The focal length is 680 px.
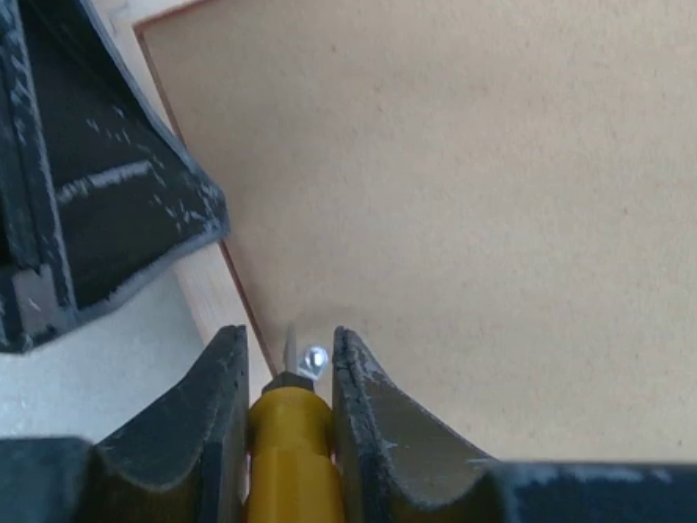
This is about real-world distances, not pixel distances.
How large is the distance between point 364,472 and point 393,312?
127mm

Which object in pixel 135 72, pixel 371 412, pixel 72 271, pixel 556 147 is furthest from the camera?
pixel 556 147

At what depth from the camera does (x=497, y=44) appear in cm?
20.1

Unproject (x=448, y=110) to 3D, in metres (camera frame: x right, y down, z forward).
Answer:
(0.029, -0.045, 0.201)

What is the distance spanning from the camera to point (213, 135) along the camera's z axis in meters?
0.193

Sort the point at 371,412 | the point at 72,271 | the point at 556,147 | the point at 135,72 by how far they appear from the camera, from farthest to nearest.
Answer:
the point at 556,147 > the point at 135,72 > the point at 72,271 > the point at 371,412

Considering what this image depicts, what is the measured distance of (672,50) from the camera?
20.9cm

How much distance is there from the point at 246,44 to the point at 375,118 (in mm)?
43

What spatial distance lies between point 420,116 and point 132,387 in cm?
11.9

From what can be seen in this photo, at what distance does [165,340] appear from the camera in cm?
20.4

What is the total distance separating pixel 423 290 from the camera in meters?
0.204

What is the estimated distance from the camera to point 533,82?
20.4 centimetres

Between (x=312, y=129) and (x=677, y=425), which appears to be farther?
(x=677, y=425)

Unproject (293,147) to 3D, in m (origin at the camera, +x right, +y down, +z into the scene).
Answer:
(-0.016, -0.033, 0.196)

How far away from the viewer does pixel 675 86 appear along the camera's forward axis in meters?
0.210

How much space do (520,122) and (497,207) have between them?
2.6cm

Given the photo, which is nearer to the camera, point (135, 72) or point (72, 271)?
point (72, 271)

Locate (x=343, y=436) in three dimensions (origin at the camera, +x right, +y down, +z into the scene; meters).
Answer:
(-0.001, 0.025, 0.101)

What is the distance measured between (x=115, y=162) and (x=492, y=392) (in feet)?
0.424

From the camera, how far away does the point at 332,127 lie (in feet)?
0.645

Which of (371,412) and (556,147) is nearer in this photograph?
(371,412)

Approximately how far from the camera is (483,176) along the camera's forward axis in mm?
204

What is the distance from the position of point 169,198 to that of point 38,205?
0.198 feet
